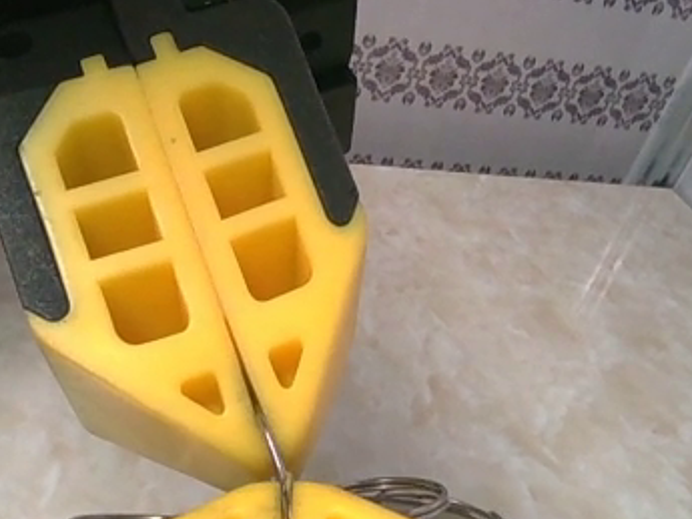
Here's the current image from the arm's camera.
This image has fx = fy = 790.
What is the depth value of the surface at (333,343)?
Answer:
~11 centimeters
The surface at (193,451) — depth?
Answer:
~11 centimeters
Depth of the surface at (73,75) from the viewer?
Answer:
~12 centimeters
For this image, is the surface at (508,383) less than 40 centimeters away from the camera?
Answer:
no
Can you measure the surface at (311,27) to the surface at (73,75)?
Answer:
~6 centimeters
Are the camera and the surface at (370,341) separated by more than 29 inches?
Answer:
no
